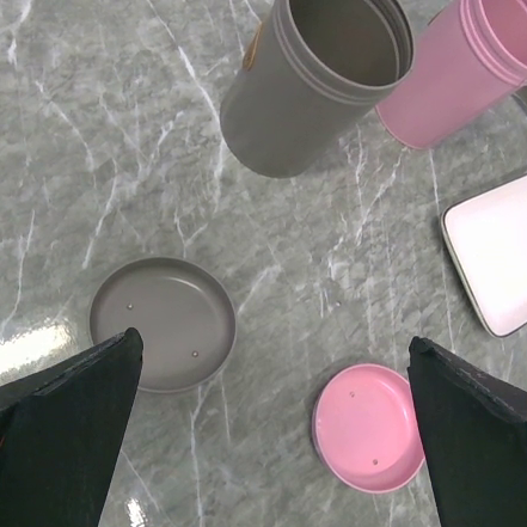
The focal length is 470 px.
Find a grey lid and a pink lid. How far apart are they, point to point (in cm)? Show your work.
Grey lid: pixel (181, 311), depth ≈ 38.8 cm
Pink lid: pixel (367, 439), depth ≈ 43.4 cm
Offset in the image plane ≈ 20.2 cm
Depth offset = 43.4 − 38.8 = 4.6 cm
Straight-line distance = √(offset in the image plane² + depth offset²) = √(20.2² + 4.6²) = 20.7 cm
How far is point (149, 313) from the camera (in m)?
0.378
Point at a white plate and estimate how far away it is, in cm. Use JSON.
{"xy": [524, 244], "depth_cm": 57.0}
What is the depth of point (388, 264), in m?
0.494
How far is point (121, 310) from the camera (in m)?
0.369
